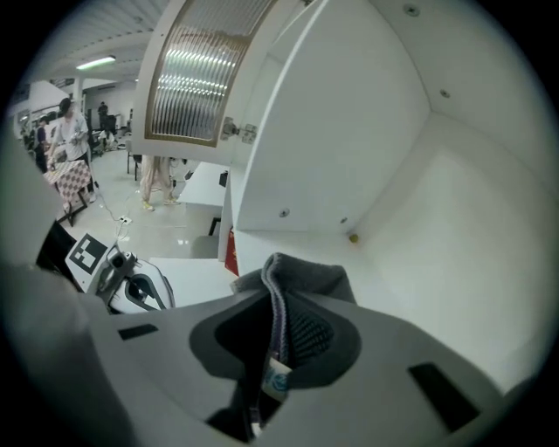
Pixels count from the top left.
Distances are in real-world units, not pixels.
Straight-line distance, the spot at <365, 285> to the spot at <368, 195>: 6.0 inches.
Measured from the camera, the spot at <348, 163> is 5.7 inches away.
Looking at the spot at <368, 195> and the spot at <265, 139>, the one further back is the spot at <368, 195>.
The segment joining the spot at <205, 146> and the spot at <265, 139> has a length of 12.0 inches.
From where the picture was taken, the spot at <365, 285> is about 7.2 inches away.
